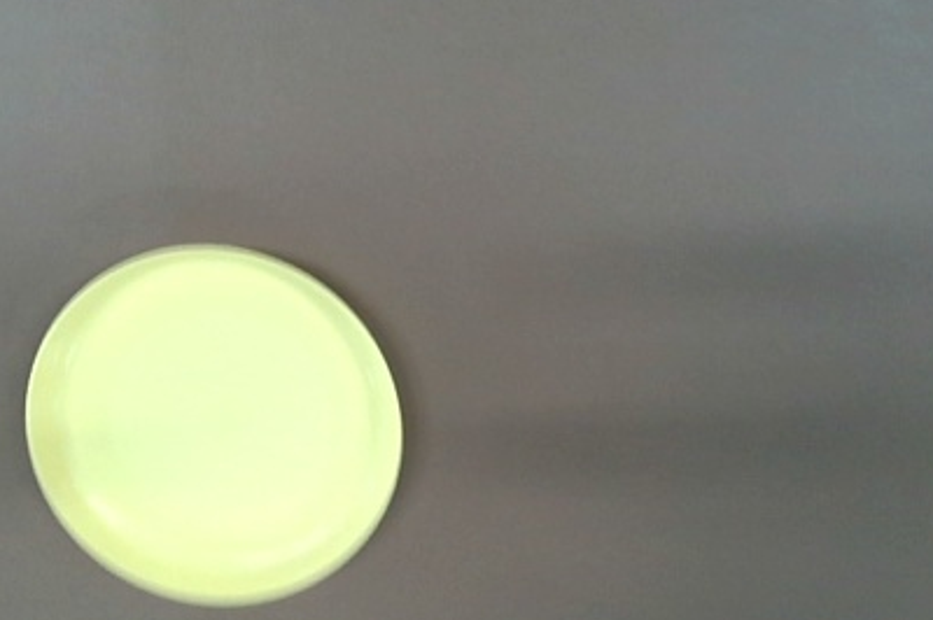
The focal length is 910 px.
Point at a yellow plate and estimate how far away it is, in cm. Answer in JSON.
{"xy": [215, 432], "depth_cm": 45.2}
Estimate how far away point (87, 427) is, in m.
0.452
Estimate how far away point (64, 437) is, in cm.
45.2
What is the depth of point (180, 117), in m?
0.414
